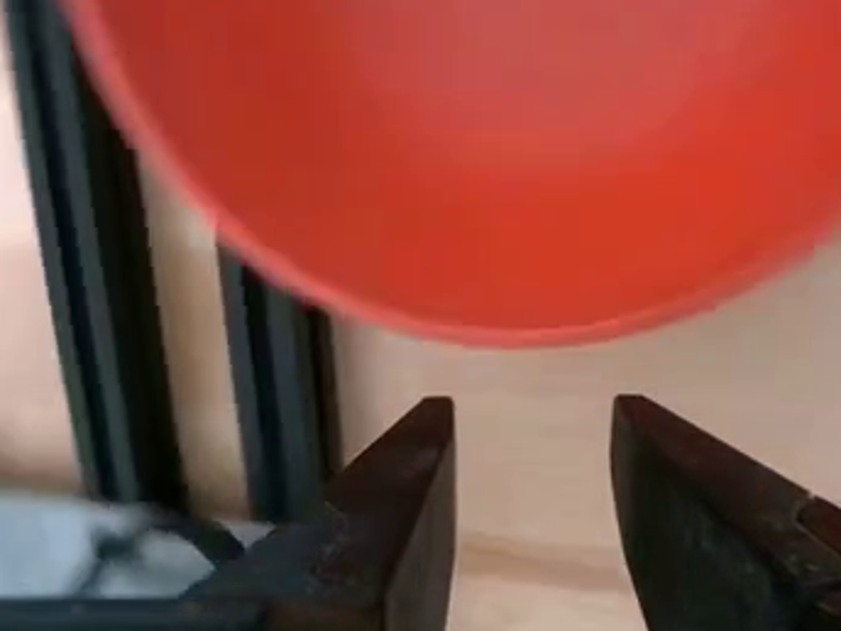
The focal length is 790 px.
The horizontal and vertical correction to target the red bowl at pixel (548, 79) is 0.008 metres right and 0.042 metres up.
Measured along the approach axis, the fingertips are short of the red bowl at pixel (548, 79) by 0.091 metres.
